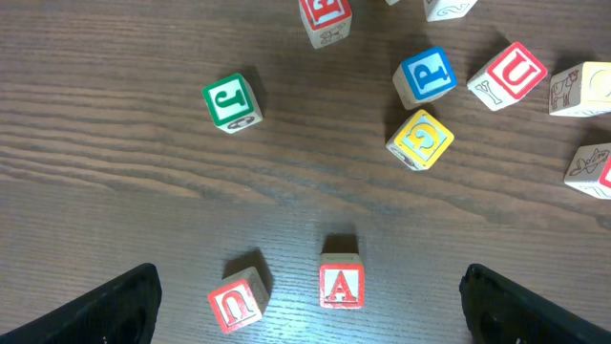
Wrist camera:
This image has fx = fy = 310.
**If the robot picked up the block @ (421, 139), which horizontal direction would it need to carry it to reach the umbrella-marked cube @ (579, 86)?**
Right.

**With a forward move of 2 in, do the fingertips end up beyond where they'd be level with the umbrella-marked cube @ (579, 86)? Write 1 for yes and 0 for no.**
0

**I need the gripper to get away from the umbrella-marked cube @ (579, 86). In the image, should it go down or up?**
Down.

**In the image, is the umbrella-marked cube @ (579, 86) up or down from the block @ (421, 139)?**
Up.

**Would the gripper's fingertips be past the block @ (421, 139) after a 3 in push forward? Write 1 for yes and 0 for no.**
0

